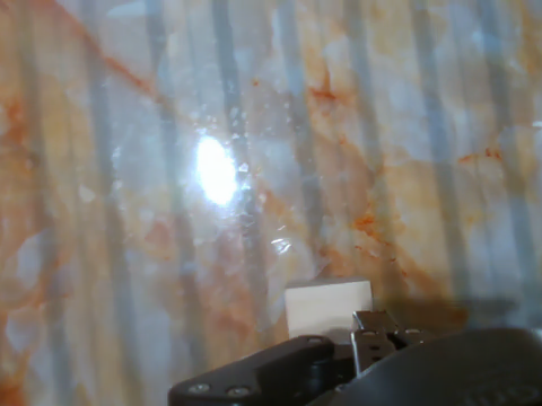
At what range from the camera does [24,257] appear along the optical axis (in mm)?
350

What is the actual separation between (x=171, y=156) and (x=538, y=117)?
0.25 m

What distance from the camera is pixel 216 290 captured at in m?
0.34

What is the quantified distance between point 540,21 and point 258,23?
19.4cm

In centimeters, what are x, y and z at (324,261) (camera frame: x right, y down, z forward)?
(3.6, 3.9, 34.4)

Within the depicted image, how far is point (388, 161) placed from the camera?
1.137 ft

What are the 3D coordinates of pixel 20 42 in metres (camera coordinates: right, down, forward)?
(-0.172, -0.111, 0.359)

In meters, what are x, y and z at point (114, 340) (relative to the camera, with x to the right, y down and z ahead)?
(-0.104, 0.092, 0.345)

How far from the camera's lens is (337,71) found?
1.152 ft

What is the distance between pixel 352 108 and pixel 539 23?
14.1cm

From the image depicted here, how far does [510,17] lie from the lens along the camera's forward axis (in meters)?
0.35

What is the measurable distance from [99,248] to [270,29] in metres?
0.19

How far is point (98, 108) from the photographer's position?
355 millimetres

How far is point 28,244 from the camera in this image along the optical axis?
0.35 m

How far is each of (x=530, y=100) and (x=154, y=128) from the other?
25.8cm

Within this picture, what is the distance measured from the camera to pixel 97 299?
0.35 m

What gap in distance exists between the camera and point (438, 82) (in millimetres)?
348

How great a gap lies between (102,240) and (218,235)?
7.8 centimetres
